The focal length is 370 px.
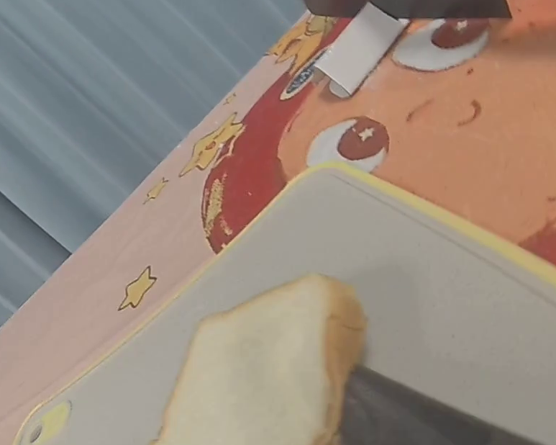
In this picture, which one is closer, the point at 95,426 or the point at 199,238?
the point at 95,426

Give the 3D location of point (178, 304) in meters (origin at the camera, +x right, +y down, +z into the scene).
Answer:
(-0.051, 0.045, 0.197)

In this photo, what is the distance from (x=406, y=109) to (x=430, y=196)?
6.1cm

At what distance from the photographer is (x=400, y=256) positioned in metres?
0.13

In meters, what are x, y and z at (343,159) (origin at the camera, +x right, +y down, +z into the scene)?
(0.033, -0.031, 0.192)

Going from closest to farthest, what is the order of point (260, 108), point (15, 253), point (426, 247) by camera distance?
point (426, 247) → point (260, 108) → point (15, 253)

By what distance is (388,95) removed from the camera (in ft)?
0.65

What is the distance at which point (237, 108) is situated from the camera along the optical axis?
373 mm

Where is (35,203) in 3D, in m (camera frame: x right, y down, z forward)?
(-0.589, -0.036, 0.791)

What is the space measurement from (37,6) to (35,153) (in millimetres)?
372

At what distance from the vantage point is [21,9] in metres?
0.65

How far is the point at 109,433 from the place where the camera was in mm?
152

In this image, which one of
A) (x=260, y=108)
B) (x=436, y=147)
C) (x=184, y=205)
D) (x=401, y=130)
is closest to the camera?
(x=436, y=147)

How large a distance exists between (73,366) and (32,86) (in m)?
0.79

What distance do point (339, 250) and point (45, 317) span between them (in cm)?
33.0

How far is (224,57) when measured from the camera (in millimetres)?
867

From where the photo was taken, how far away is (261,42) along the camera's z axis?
0.89 meters

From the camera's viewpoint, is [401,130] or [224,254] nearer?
[401,130]

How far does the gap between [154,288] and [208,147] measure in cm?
16.8

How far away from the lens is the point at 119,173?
87.6cm

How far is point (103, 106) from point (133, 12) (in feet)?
0.81

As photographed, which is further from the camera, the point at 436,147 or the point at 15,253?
the point at 15,253

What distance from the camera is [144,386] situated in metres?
0.16
